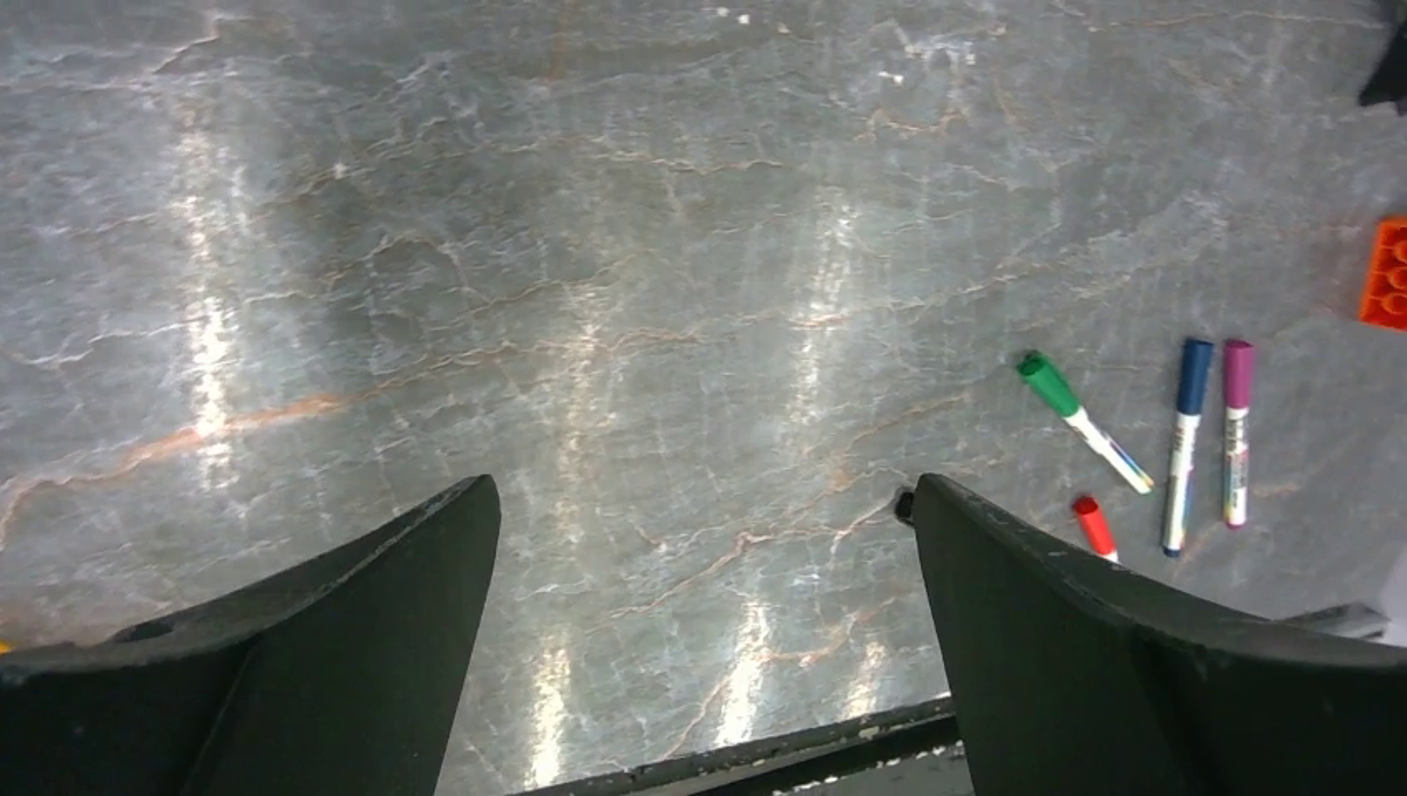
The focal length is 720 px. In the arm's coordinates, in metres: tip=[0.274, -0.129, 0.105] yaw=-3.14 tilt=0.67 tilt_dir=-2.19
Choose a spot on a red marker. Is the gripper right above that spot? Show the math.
Red marker: at (1087, 506)
Spot straight below the gripper: (581, 365)
Gap right in the image ≈ 0.261 m
Gap up in the image ≈ -0.110 m
Image right, in the arm's axes = (cos(yaw), sin(yaw)) = (cos(-3.14), sin(-3.14)) = (-1.000, -0.002)
Image up, in the arm's axes = (-sin(yaw), cos(yaw)) = (0.002, -1.000)
Move = gap right × image right + gap up × image up = 0.261 × (-1.000, -0.002) + (-0.110) × (0.002, -1.000) = (-0.261, 0.109) m
Target = tip + move = (0.274, -0.129) + (-0.261, 0.109) = (0.013, -0.020) m
Distance to move = √((-0.261)² + 0.109²) = 0.283 m
Lined up (within 0.02 m)? 0.283 ≥ 0.02, so no
